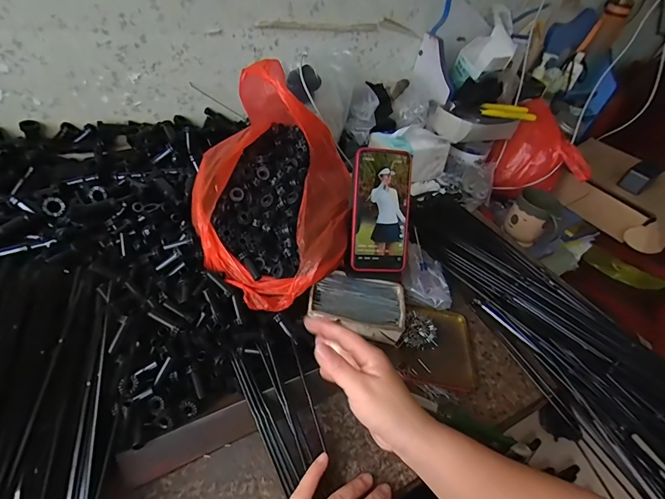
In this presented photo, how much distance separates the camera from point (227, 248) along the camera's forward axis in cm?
44.5

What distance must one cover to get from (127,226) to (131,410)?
236mm

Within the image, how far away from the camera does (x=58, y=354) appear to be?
341 millimetres

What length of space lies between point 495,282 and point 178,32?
63.3cm

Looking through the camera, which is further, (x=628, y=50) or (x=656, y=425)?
(x=628, y=50)

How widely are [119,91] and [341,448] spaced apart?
2.066 ft

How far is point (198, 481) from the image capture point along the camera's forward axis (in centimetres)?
34.1

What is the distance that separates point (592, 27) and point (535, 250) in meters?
0.779

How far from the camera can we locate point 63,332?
35.5cm

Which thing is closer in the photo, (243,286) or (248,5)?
(243,286)

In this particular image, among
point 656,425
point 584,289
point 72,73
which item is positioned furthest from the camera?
point 584,289

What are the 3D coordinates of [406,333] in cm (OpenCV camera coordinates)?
(9.9, 11.2, 48.5)

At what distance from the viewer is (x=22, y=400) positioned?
307mm

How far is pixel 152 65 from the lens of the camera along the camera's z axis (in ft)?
1.954

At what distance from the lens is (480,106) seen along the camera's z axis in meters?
0.813

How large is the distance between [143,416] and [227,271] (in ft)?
0.576

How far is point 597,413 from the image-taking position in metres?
0.455

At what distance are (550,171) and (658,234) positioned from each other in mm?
292

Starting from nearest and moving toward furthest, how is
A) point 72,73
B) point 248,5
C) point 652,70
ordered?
1. point 72,73
2. point 248,5
3. point 652,70

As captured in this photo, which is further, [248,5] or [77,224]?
[248,5]

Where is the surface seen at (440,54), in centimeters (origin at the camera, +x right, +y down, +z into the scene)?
(23.6, -42.8, 79.4)

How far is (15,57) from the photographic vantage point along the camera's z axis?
50.7 cm

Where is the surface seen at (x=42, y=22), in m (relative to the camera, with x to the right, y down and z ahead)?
(-0.398, -0.312, 0.497)
